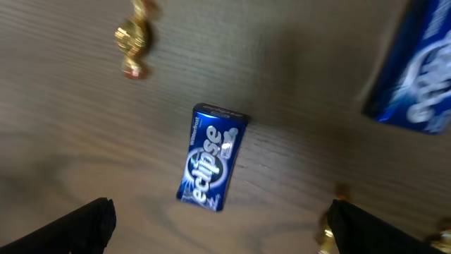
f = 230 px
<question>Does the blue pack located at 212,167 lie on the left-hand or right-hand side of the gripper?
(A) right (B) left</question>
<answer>B</answer>
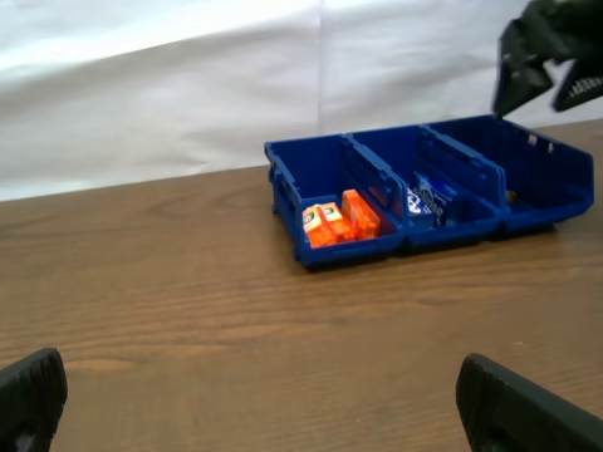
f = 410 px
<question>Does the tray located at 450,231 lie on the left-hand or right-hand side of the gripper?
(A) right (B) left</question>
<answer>A</answer>
